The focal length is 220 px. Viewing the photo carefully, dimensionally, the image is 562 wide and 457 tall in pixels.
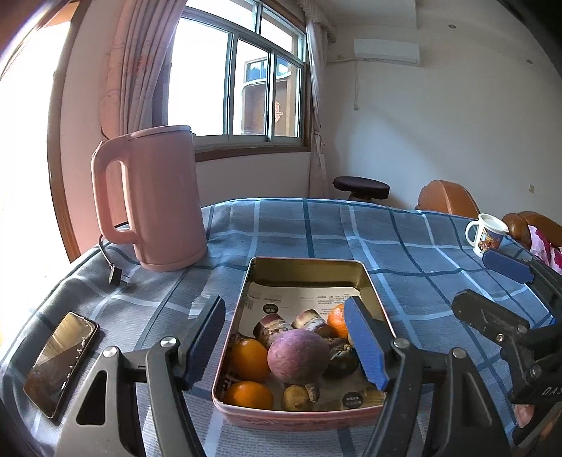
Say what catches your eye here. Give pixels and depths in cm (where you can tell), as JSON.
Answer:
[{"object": "larger tangerine", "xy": [337, 318], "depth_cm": 20.2}, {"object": "pink electric kettle", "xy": [155, 200], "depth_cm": 27.4}, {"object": "phone", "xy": [60, 360]}, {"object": "purplish apple", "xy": [299, 355], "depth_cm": 13.6}, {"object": "pink metal tin", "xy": [242, 417], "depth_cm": 10.8}]

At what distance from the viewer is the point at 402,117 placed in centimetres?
188.4

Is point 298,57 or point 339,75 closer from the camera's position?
point 298,57

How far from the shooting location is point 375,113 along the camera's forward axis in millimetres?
2027

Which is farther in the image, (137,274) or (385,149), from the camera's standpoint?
(385,149)

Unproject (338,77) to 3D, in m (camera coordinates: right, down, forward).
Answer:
(0.680, -2.032, 2.028)

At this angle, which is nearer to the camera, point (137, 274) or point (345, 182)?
point (137, 274)

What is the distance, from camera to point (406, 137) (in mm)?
1963

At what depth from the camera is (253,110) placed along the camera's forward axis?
5.071 feet

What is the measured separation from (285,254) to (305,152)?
217.0cm

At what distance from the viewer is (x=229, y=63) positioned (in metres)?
1.090

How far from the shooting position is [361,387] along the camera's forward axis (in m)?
0.156

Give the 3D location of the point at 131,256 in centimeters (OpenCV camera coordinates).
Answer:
(-28.0, 2.5, 33.0)

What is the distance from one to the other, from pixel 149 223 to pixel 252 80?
1704mm

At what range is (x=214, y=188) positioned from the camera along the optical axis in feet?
4.260

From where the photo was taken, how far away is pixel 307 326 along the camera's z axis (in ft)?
0.634

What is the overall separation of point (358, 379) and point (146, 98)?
1071mm

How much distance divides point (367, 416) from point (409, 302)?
197 mm
